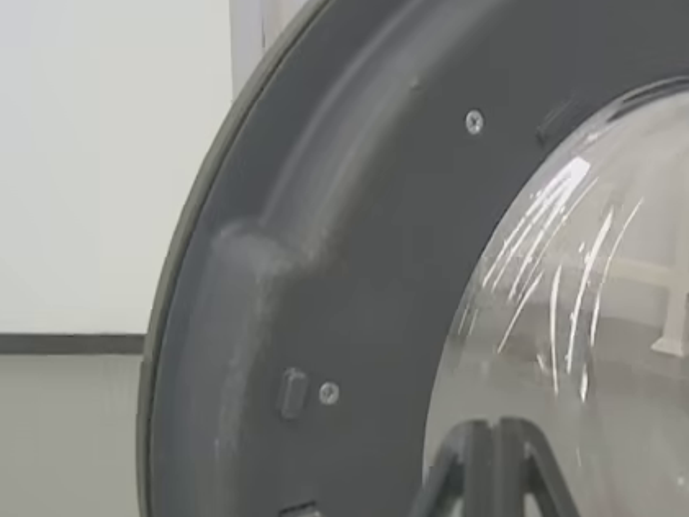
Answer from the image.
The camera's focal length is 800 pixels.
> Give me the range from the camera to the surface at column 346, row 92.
Approximately 16.5 cm.
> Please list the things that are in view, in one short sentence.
The photo shows a dark grey round door with screws and a shiny transparent bulge, a pale background with a dark horizontal strip, and the tips of a gripper.
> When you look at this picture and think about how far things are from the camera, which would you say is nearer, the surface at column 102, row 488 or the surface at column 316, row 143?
The surface at column 316, row 143.
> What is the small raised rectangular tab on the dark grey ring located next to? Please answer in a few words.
Next to a screw.
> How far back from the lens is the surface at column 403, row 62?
Approximately 16.3 cm.
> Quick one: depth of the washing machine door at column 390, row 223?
Approximately 16.3 cm.
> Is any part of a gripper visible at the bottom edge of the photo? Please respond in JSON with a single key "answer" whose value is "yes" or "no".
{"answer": "yes"}
